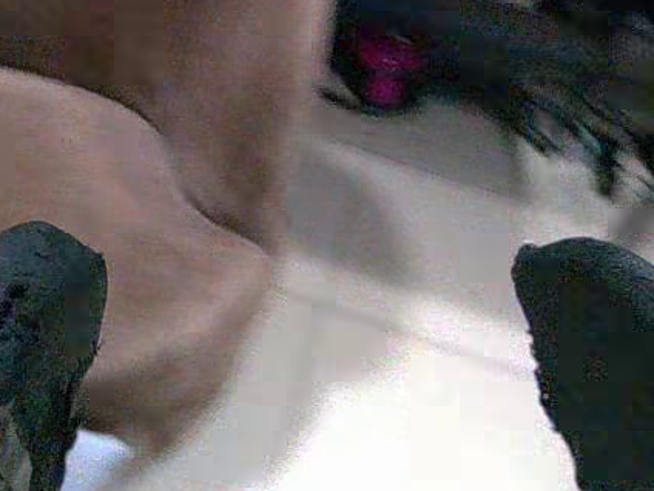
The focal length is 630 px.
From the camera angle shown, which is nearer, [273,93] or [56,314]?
[56,314]

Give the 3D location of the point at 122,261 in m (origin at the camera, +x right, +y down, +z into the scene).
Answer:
(-0.209, 0.017, 0.626)

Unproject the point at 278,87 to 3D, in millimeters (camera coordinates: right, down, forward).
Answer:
(-49, -158, 615)

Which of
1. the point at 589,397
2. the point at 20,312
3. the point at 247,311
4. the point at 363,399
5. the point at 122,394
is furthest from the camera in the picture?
the point at 363,399

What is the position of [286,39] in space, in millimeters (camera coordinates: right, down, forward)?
(-41, -207, 616)

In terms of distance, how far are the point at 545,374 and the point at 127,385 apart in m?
0.529

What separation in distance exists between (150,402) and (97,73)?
46.5cm

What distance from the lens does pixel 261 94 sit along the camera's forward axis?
2.032 ft

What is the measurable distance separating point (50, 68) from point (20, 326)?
0.875 m

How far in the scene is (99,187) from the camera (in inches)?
27.05

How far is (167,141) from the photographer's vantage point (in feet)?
2.525

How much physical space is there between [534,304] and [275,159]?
1.797 ft

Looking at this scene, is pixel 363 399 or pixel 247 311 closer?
pixel 247 311

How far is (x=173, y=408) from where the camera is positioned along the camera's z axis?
699mm

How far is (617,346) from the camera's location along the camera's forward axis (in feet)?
0.275

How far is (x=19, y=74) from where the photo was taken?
0.822 m

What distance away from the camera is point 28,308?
70 mm

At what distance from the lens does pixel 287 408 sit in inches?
38.54

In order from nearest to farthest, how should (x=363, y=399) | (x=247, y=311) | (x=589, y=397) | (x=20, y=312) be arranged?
1. (x=20, y=312)
2. (x=589, y=397)
3. (x=247, y=311)
4. (x=363, y=399)

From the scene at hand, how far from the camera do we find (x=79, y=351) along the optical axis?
3.30 inches

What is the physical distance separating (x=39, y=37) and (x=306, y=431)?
683mm

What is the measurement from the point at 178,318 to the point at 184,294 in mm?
28

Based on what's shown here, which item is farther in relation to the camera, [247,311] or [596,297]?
[247,311]
